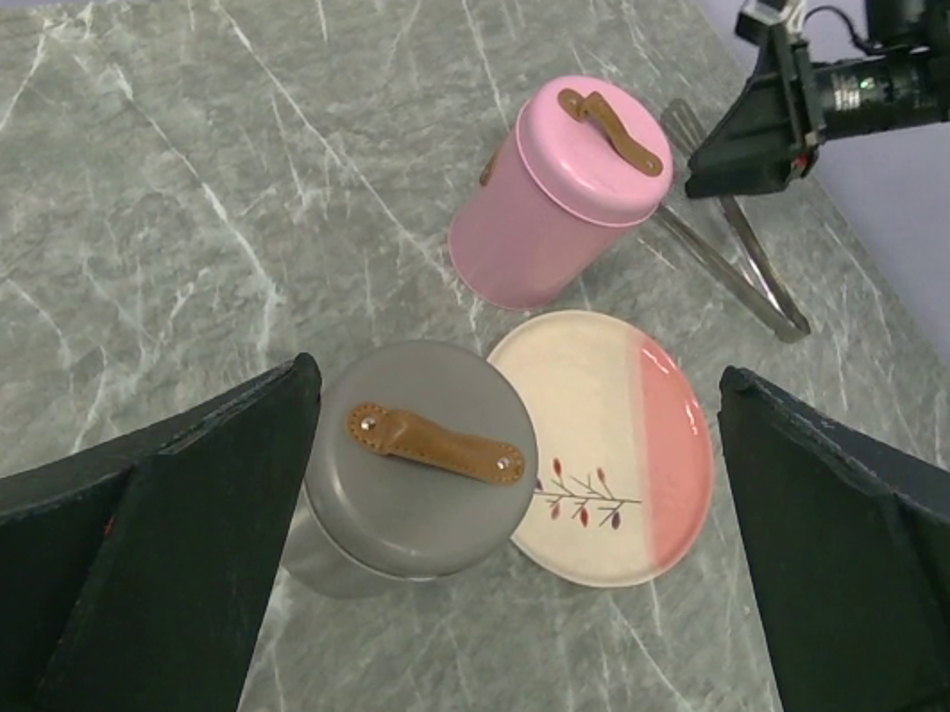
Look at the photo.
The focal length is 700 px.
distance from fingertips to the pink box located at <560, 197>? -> around 11.8 inches
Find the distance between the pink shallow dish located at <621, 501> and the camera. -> around 20.4 inches
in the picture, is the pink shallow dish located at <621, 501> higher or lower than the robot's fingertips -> lower
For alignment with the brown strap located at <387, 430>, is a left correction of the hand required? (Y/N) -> Y
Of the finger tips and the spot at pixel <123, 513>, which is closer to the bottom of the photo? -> the spot at pixel <123, 513>
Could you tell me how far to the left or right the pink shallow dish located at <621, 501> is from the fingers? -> right 2.4 inches
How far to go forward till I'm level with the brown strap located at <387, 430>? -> around 2.5 inches
